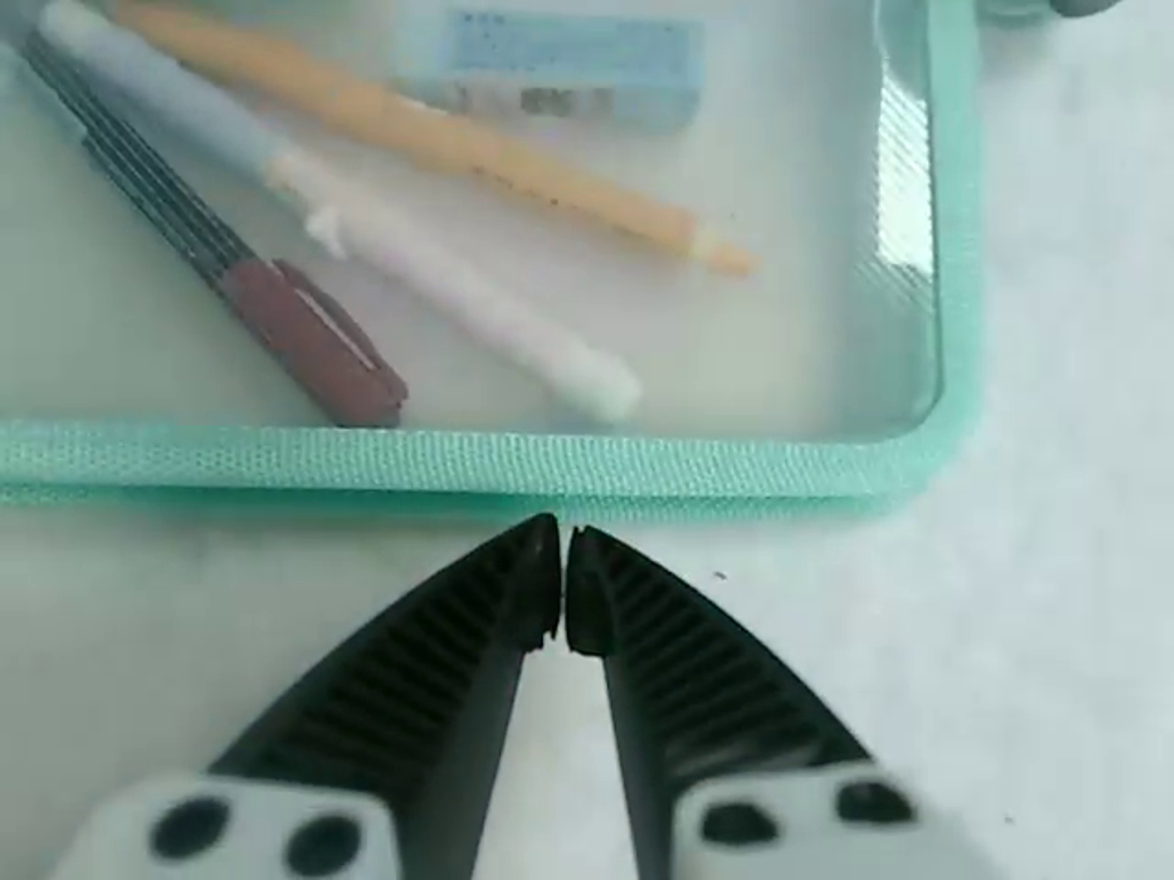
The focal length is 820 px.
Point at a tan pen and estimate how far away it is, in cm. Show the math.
Position in the image: (364, 110)
Endpoints: (423, 164), (444, 113)
Span in pixels = sqrt((444 - 423)^2 + (164 - 113)^2) = 55 px
Real span ≈ 1.2 cm
Distance from the camera = focal length * real span / span in pixels = 820 * 1.2 / 55 = 17.9 cm
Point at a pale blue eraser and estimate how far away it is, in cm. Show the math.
Position in the image: (483, 63)
Endpoints: (393, 54), (704, 76)
Span in pixels = sqrt((704 - 393)^2 + (76 - 54)^2) = 312 px
Real span ≈ 6.7 cm
Distance from the camera = focal length * real span / span in pixels = 820 * 6.7 / 312 = 17.6 cm
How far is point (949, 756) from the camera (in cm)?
17.1
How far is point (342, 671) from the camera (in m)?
0.100
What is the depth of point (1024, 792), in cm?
17.1
